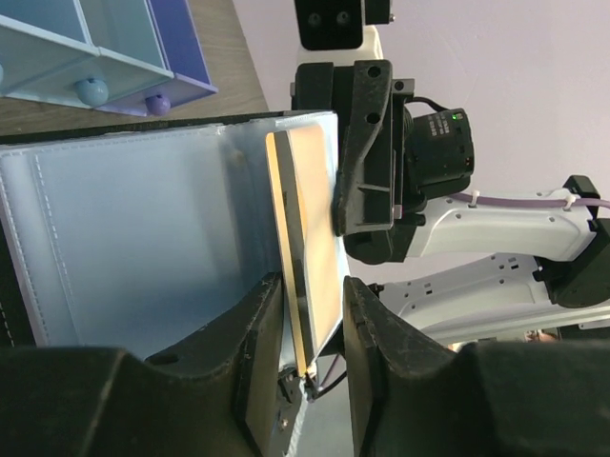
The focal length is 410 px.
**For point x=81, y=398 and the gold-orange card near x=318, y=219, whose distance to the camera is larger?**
The gold-orange card near x=318, y=219.

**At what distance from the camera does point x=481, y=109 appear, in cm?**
71.6 cm.

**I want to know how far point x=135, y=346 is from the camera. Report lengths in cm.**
12.9 cm.

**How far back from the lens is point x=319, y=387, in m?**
0.625 m.

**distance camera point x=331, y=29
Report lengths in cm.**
26.1 cm.

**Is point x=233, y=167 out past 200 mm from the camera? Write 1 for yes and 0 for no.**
0

